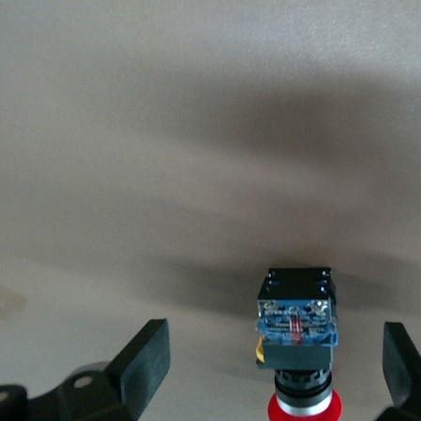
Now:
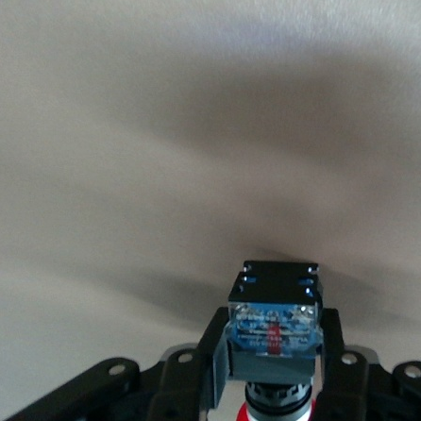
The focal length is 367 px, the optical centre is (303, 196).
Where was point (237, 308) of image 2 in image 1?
[265, 305]
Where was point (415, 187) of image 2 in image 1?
[407, 191]
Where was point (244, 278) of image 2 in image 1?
[270, 282]
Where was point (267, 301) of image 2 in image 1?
[289, 298]
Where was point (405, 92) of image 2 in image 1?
[388, 114]
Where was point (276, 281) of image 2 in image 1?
[297, 279]
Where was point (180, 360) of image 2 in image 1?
on the gripper
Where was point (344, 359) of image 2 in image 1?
on the gripper
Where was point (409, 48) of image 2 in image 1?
[387, 79]
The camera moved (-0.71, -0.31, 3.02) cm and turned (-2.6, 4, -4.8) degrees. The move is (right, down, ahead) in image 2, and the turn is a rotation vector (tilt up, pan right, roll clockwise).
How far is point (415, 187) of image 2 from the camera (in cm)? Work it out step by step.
In image 1: (407, 191)
Lens distortion: small
With the camera's turn undone = (407, 191) rotated by (2.6, -4, 4.8) degrees = (381, 182)
Disparity in x = 381 − 415 = -34 px
Pixels from centre = 381 − 303 = 78 px
Depth = (focal length × move right − pixels from centre × move ahead) / disparity = (367 × (-0.71) − 78 × 3.02) / (-34) = (-260.57 − 235.56) / (-34) = -496.13 / (-34) = 14.6 cm
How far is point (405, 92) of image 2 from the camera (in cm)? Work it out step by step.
In image 1: (388, 114)
Lens distortion: small
With the camera's turn undone = (388, 114) rotated by (2.6, -4, 4.8) degrees = (369, 104)
Disparity in x = 369 − 405 = -36 px
Pixels from centre = 369 − 303 = 66 px
Depth = (focal length × move right − pixels from centre × move ahead) / disparity = (367 × (-0.71) − 66 × 3.02) / (-36) = (-260.57 − 199.32) / (-36) = -459.89 / (-36) = 12.8 cm
